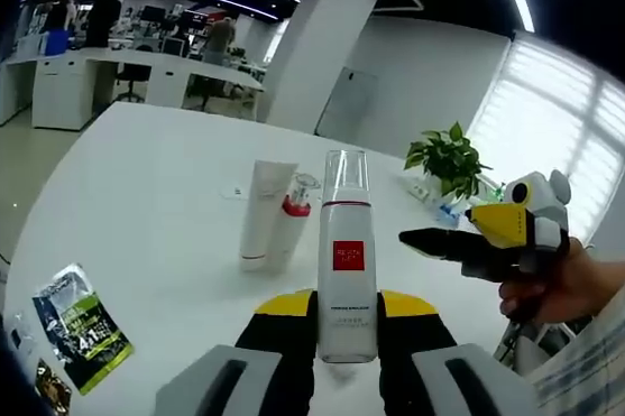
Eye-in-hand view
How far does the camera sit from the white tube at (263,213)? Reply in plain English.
The white tube at (263,213) sits about 11.6 inches away.
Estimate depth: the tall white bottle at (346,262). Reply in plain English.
I'd estimate 4.2 inches.
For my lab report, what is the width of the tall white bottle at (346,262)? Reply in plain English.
About 1.0 inches, judging by the image.
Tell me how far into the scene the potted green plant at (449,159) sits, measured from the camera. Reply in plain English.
It's 35.6 inches away.
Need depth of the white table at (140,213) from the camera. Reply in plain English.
Around 11.9 inches.
